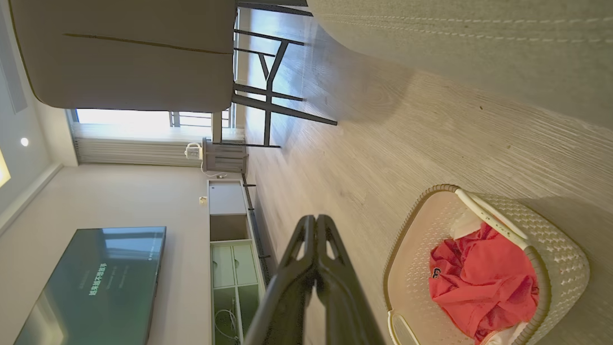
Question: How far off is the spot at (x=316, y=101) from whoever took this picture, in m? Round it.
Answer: About 1.31m.

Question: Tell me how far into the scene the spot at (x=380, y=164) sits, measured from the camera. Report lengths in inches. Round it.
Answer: About 32in.

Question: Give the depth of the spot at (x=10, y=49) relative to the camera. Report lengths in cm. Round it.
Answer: About 248cm.

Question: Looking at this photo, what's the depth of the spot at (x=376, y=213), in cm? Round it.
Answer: About 83cm.

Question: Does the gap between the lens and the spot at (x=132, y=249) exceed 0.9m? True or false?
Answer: True.

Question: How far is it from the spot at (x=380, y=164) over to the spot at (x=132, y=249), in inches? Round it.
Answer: About 85in.

